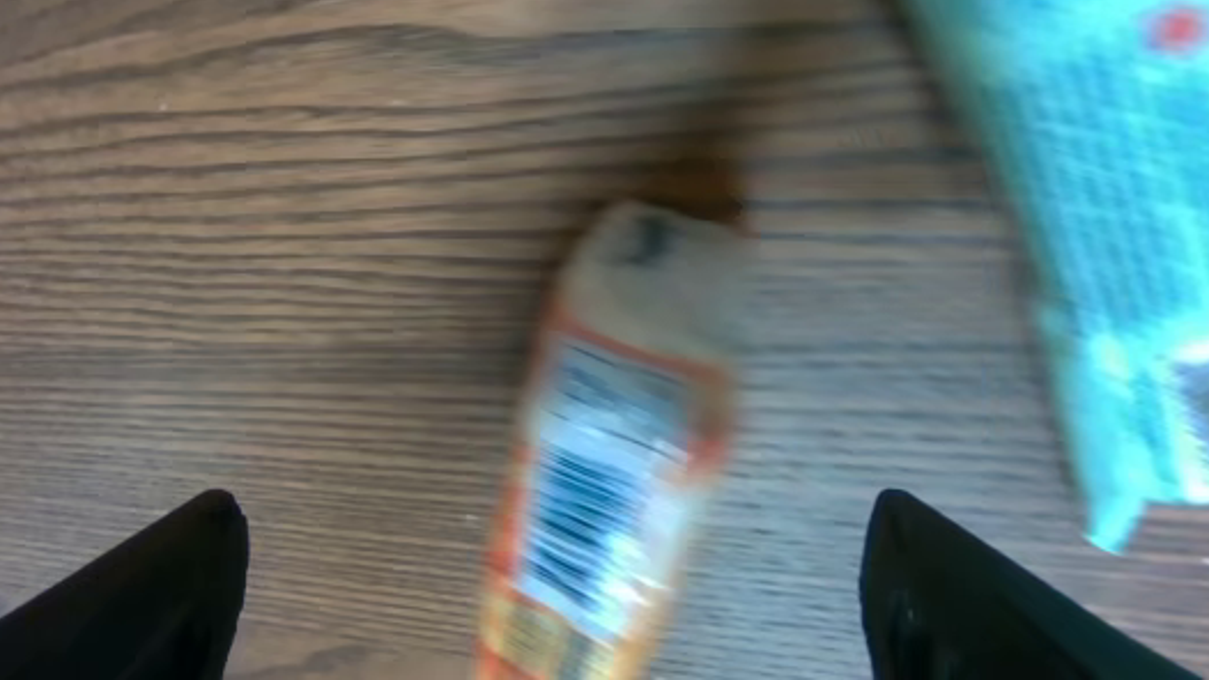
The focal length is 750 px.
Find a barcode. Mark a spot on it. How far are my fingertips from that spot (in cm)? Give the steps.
Where the fingertips would meet: at (534, 532), depth ≈ 9.5 cm
Barcode: at (589, 492), depth ≈ 12.9 cm
Forward = object depth - fingertip depth = 12.9 - 9.5 = 3.4 cm
Right of the fingertips ≈ 0.9 cm
Down from the fingertips ≈ 0.5 cm
Straight-line distance = sqrt(forward^2 + right^2 + down^2) = sqrt(3.4^2 + 0.9^2 + 0.5^2) = 3.6 cm
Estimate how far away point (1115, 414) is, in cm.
11.0
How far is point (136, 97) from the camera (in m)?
0.163
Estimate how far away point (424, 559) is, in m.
0.186
